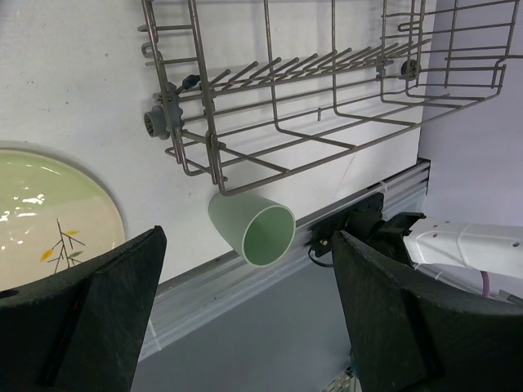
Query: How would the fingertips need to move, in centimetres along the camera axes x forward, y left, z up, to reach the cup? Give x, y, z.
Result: 26.1, -2.1, -1.1
